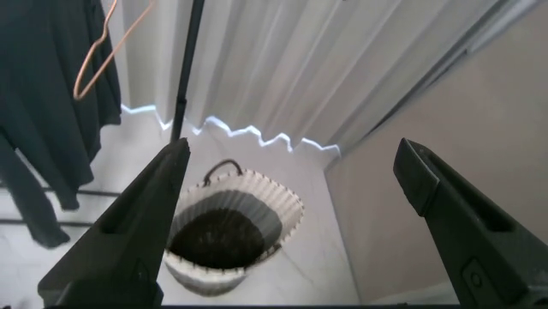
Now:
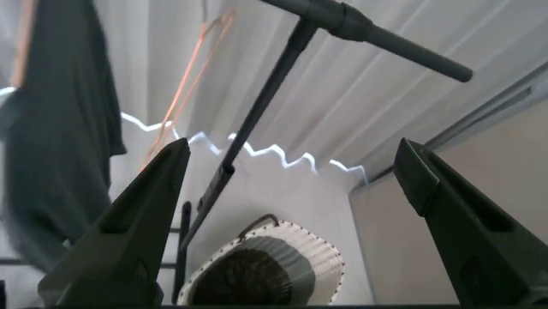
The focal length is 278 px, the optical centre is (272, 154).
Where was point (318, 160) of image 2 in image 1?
[292, 139]
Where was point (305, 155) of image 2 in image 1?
[280, 135]
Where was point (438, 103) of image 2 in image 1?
[390, 72]
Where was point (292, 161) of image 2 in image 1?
[268, 140]
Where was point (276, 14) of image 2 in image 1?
out of view
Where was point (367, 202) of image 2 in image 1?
[340, 173]
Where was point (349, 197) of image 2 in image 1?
[325, 173]
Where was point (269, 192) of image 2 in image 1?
[246, 167]
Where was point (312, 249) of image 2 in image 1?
[277, 199]
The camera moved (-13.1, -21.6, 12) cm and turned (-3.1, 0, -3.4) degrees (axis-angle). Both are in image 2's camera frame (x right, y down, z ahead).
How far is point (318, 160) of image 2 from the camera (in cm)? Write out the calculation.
Match in image 1: (292, 139)
Lens distortion: small
Without the rotation = (292, 139) rotated by (3.1, 0, 3.4) degrees = (293, 125)
Shift in y = 125 − 160 = -35 px
Pixels from centre = 125 − 154 = -29 px
Depth = (focal length × move down − pixels from centre × move ahead) ÷ shift = (278 × (-21.6) − (-29) × 12) ÷ (-35) = (-6004.8 − (-348)) ÷ (-35) = -5656.8 ÷ (-35) = 161.6 cm
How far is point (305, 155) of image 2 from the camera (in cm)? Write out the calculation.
Match in image 1: (280, 135)
Lens distortion: small
Without the rotation = (280, 135) rotated by (3.1, 0, 3.4) degrees = (282, 120)
Shift in y = 120 − 155 = -35 px
Pixels from centre = 120 − 154 = -34 px
Depth = (focal length × move down − pixels from centre × move ahead) ÷ shift = (278 × (-21.6) − (-34) × 12) ÷ (-35) = (-6004.8 − (-408)) ÷ (-35) = -5596.8 ÷ (-35) = 159.9 cm
